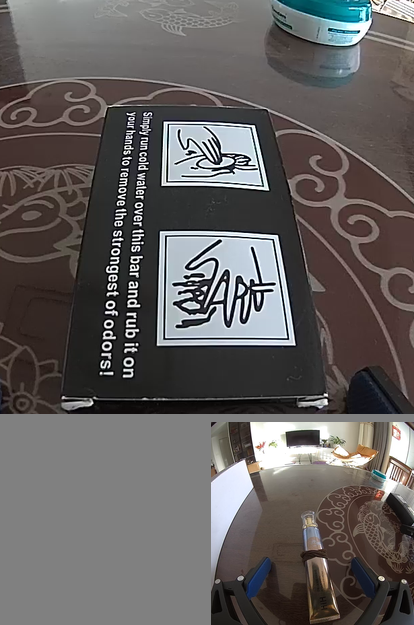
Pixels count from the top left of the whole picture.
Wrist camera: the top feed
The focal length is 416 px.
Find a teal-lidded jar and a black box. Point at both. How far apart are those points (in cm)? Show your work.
Teal-lidded jar: at (322, 8), depth ≈ 22.4 cm
Black box: at (191, 254), depth ≈ 10.1 cm
Difference across the image ≈ 18.4 cm
Depth difference = 22.4 − 10.1 = 12.3 cm
Distance = √(difference across the image² + depth difference²) = √(18.4² + 12.3²) = 22.1 cm
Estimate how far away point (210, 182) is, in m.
0.12
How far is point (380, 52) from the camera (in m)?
0.25
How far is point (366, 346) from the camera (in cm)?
12.3
